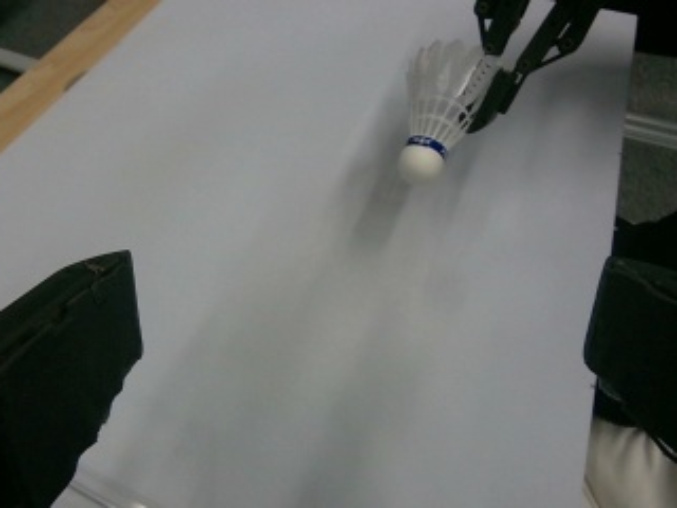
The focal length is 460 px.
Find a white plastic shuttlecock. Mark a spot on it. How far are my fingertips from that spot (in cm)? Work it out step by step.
Where the fingertips would meet: pixel (358, 284), depth ≈ 11.4 cm
White plastic shuttlecock: pixel (451, 73), depth ≈ 27.3 cm
Forward = object depth - fingertip depth = 27.3 - 11.4 = 15.9 cm
Right of the fingertips ≈ 6.9 cm
Down from the fingertips ≈ -11.6 cm
Straight-line distance = √(forward² + right² + down²) = √(15.9² + 6.9² + (-11.6)²) = 20.9 cm
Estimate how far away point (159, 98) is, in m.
0.43
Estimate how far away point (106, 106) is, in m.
0.43
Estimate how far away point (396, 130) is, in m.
0.39
